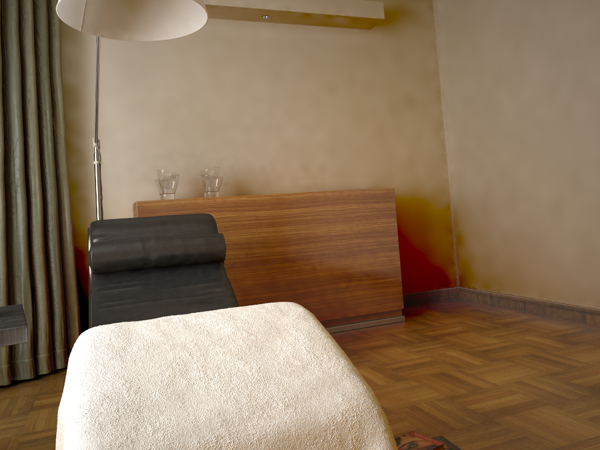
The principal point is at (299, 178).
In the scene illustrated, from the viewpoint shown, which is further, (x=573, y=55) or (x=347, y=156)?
(x=347, y=156)

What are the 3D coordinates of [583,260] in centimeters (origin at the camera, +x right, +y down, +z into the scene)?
(168, 49, 307)

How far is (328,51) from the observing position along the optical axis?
155 inches

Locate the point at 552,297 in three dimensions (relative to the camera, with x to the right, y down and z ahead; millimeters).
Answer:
(1605, 761, 3293)

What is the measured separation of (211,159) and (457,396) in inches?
85.3

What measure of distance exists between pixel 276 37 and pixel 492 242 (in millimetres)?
2176

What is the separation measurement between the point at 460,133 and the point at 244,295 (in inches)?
84.2

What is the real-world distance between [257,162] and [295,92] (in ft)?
1.96

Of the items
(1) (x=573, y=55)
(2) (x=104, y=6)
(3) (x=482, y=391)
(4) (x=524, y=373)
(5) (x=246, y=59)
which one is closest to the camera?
(2) (x=104, y=6)

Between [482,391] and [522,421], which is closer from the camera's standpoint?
[522,421]

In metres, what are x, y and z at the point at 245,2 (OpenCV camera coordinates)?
(-0.36, -1.18, 3.47)

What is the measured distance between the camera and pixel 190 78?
353 centimetres

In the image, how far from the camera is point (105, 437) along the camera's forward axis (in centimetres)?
92

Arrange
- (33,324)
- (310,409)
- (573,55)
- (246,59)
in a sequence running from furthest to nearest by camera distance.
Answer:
1. (246,59)
2. (573,55)
3. (33,324)
4. (310,409)

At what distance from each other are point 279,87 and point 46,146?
5.26 feet

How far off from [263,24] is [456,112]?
5.42ft

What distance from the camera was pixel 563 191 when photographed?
318 centimetres

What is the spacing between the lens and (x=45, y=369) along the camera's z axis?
2706 millimetres

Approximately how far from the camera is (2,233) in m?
2.61

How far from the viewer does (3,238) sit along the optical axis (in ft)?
8.59

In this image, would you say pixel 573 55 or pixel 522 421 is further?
pixel 573 55

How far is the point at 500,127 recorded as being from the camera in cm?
366

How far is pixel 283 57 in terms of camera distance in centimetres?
379
